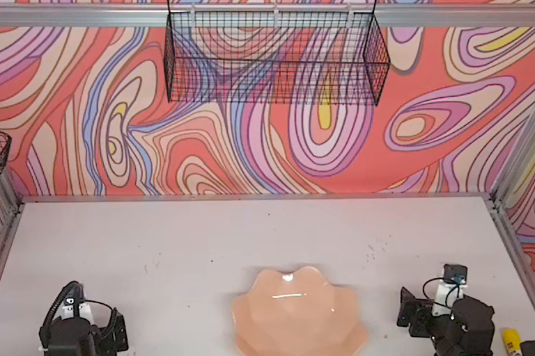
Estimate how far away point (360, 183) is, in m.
1.270
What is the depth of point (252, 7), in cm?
92.2
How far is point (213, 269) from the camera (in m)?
1.109
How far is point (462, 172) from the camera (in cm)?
124.9
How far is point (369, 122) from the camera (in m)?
1.137
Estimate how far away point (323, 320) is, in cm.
100.6
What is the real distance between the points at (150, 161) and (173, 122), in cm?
12.8
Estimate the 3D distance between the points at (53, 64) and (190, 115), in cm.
29.2
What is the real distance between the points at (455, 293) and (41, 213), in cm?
95.2
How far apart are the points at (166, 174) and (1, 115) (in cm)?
37.5
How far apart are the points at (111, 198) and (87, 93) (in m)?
0.283
